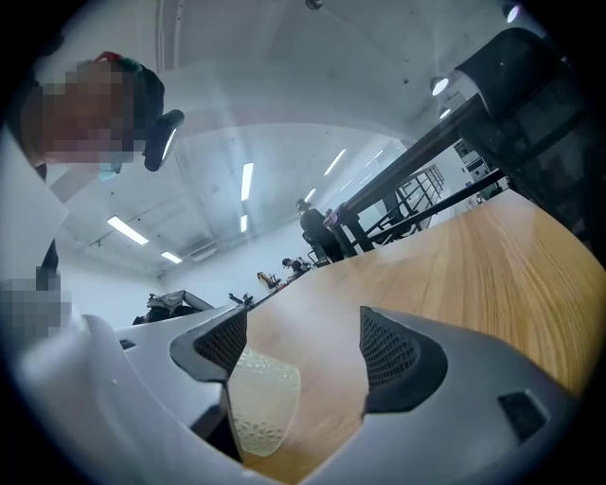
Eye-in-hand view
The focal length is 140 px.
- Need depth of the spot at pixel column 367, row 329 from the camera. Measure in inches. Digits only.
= 2.9
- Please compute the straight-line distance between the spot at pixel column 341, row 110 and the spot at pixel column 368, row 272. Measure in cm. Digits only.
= 213.1
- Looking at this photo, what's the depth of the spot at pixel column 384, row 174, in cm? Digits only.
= 54.6
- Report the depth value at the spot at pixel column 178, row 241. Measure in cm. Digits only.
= 364.8
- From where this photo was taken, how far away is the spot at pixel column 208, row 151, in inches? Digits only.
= 84.4
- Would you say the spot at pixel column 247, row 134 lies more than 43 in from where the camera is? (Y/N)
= Y
